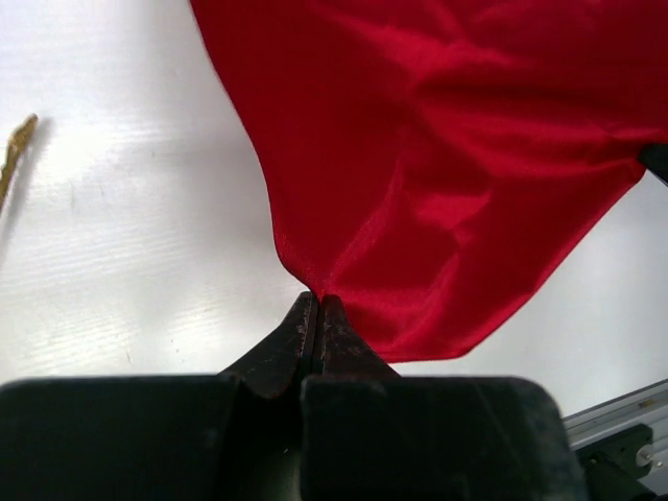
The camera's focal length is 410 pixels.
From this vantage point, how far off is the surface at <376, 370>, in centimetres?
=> 8.0 centimetres
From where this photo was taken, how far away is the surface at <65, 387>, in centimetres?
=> 3.4 centimetres
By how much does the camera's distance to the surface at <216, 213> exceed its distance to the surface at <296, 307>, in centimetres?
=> 16.3 centimetres
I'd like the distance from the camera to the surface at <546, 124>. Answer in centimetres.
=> 28.2 centimetres
